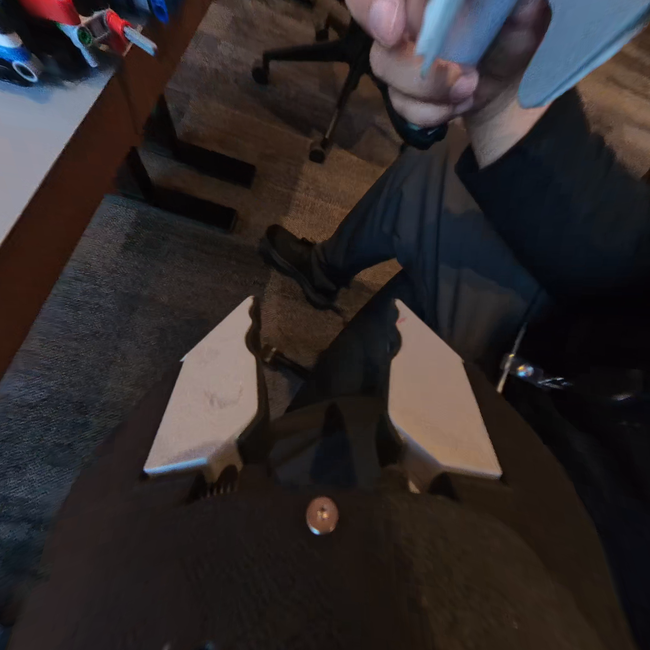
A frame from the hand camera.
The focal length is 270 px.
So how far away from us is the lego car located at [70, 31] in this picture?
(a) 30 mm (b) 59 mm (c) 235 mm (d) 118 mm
(d)
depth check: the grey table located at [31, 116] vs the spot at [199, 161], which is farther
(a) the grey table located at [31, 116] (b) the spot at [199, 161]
(b)
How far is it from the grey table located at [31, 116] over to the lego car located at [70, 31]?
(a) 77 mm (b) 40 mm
(b)
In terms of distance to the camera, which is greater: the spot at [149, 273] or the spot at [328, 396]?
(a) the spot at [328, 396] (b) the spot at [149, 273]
(b)
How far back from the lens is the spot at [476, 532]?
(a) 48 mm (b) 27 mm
(a)
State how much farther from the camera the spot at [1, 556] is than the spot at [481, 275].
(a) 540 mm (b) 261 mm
(b)
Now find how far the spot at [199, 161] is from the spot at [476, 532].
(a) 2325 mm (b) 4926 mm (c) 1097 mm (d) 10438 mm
(c)
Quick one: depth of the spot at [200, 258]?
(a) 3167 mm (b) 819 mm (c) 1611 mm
(b)
